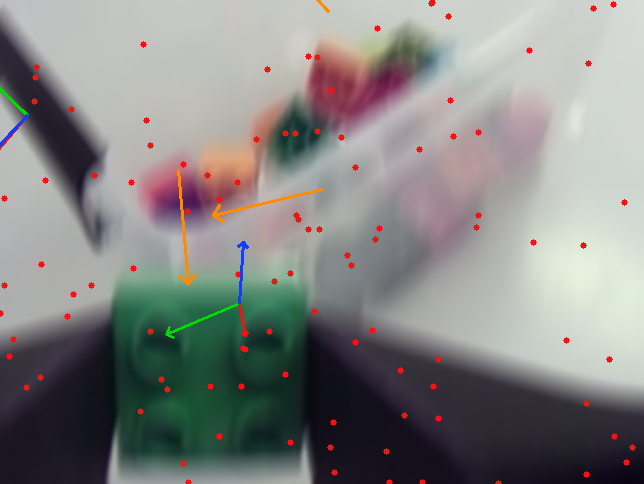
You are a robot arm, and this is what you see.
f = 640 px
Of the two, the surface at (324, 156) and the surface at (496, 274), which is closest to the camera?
the surface at (324, 156)
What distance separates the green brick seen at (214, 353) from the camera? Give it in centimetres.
9.5 cm
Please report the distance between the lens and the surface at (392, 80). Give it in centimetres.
40.4 cm
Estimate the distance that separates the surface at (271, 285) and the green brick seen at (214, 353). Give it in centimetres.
1.4 cm
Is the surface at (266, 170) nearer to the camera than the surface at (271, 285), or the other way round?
the surface at (271, 285)
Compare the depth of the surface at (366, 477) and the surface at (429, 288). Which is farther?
the surface at (429, 288)
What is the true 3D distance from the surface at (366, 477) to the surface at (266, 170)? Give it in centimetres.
30.4 cm
